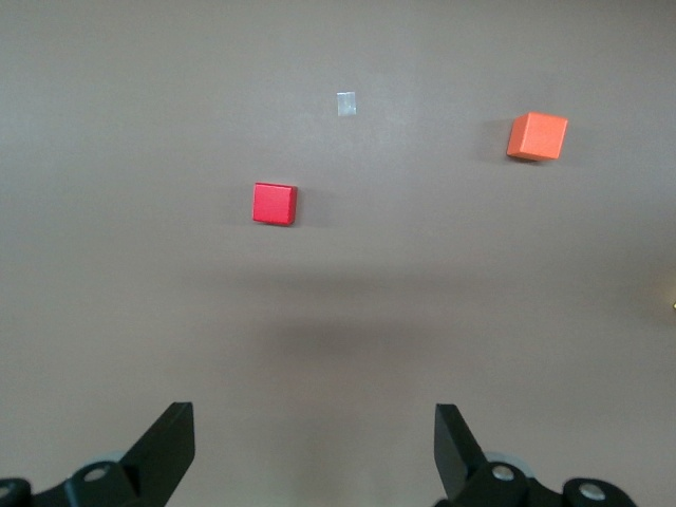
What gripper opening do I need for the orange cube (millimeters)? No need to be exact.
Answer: Somewhere near 64 millimetres.
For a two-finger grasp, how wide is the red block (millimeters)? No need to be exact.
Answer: I'd estimate 55 millimetres.
